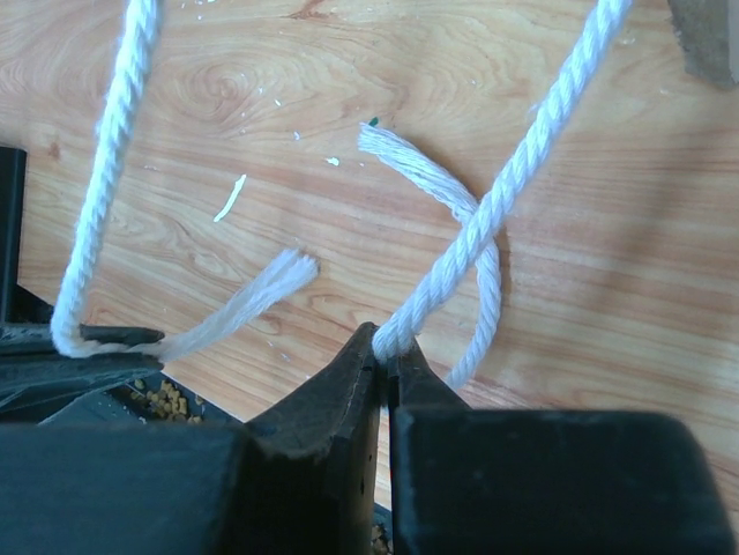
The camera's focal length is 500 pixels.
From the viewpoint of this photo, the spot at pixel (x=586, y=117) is 6.0 in away.
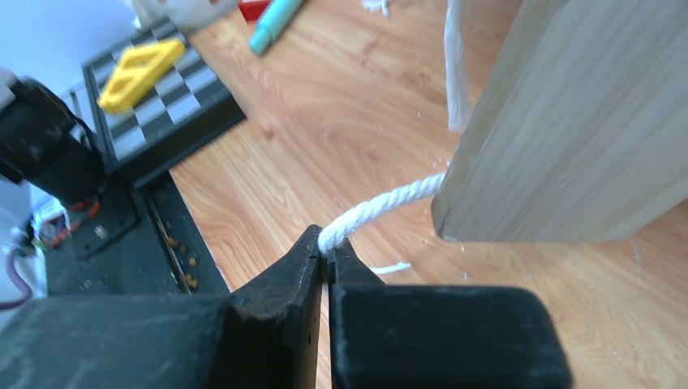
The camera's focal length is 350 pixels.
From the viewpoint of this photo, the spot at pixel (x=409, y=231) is 10.8 in away.
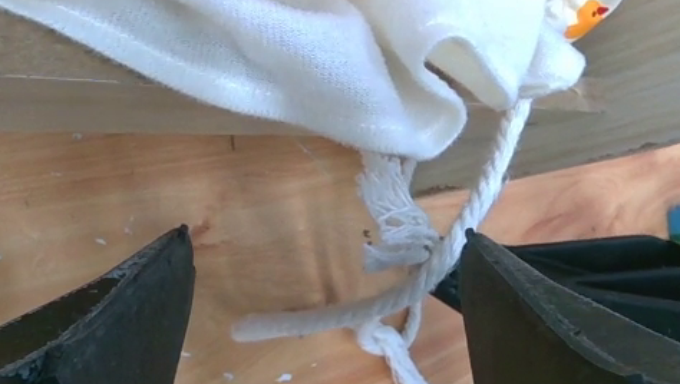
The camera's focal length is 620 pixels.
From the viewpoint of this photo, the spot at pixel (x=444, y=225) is 13.0 in away.
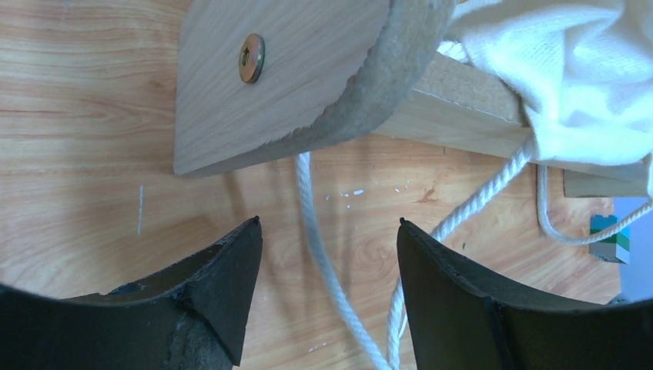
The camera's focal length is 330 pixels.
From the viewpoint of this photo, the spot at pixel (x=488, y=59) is 3.9 in away.
